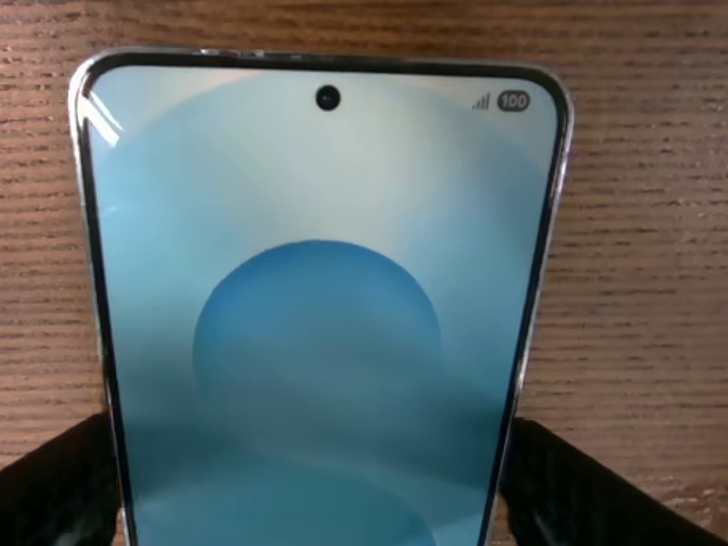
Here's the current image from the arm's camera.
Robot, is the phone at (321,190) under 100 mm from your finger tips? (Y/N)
Y

